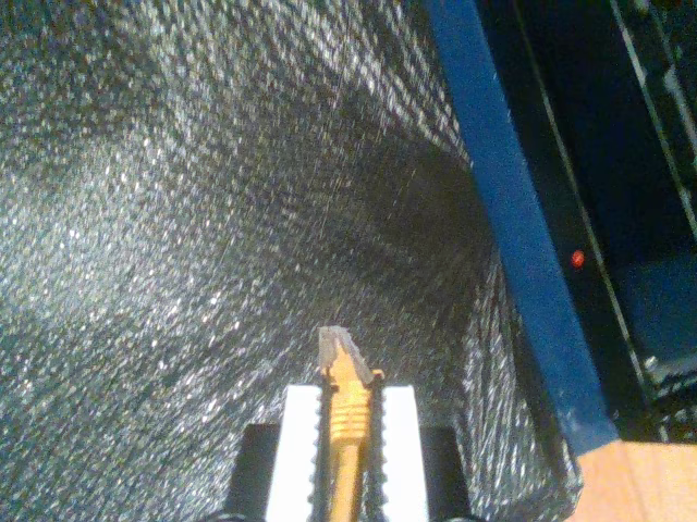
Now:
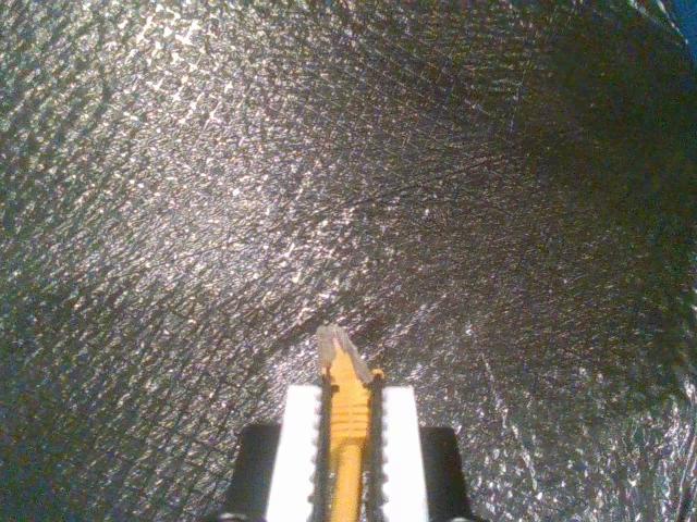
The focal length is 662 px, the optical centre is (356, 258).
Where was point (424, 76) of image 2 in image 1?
[247, 190]
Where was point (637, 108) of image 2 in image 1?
[426, 219]
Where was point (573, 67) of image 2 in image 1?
[374, 185]
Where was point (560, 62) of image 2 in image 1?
[364, 181]
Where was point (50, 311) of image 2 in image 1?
out of view
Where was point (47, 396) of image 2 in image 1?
out of view
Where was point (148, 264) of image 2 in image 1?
out of view
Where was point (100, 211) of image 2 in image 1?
out of view
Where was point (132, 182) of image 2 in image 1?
out of view
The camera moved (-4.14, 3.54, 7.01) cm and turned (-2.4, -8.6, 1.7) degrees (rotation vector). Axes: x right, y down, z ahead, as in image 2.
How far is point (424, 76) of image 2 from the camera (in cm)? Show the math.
In image 1: (247, 190)
Lens distortion: small
Without the rotation = (247, 190) rotated by (2.4, 8.6, -1.7) degrees = (345, 165)
Shift in y = 165 - 76 = 89 px
Pixels from centre = 165 - 258 = -93 px
Depth = (focal length * move down - pixels from centre * move ahead) / shift = (662 * 3.54 - (-93) * 7.01) / 89 = (2343.48 - (-651.93)) / 89 = 2995.41 / 89 = 33.7 cm
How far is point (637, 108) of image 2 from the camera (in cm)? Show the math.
In image 1: (426, 219)
Lens distortion: small
Without the rotation = (426, 219) rotated by (2.4, 8.6, -1.7) degrees = (528, 186)
Shift in x = 528 - 637 = -109 px
Pixels from centre = 528 - 356 = 172 px
Depth = (focal length * move right - pixels from centre * move ahead) / shift = (662 * (-4.14) - 172 * 7.01) / (-109) = (-2740.68 - 1205.72) / (-109) = -3946.4 / (-109) = 36.2 cm
